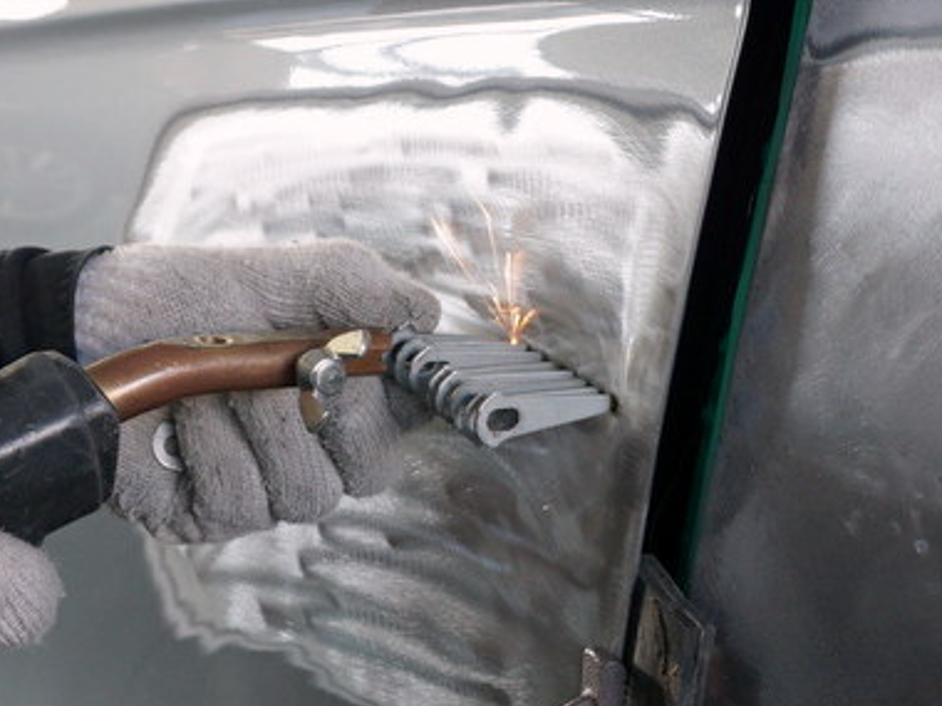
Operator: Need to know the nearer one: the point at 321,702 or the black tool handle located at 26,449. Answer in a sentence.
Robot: Looking at the point at 321,702 and the black tool handle located at 26,449, what sits nearer the lens is the black tool handle located at 26,449.
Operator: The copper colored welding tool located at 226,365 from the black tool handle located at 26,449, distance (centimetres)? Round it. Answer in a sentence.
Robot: Taking depth into account, the copper colored welding tool located at 226,365 and the black tool handle located at 26,449 are 11 centimetres apart.
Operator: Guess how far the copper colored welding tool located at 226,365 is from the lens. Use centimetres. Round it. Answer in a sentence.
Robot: The copper colored welding tool located at 226,365 is at a depth of 83 centimetres.
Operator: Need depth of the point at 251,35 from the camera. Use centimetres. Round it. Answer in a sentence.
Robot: Relative to the camera, the point at 251,35 sits at a depth of 87 centimetres.
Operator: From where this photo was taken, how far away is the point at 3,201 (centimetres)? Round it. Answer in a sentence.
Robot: The range from the camera to the point at 3,201 is 101 centimetres.
